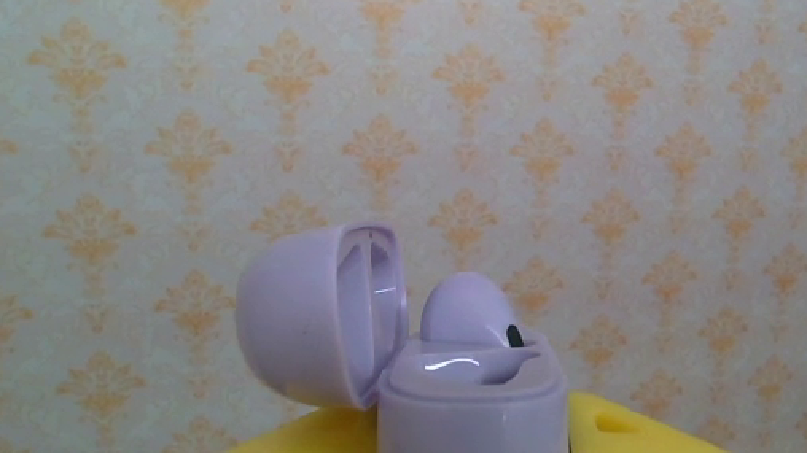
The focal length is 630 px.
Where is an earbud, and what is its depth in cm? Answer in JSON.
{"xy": [468, 310], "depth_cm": 8.6}
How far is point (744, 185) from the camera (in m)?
0.61
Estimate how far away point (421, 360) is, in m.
0.07
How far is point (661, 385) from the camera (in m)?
0.63
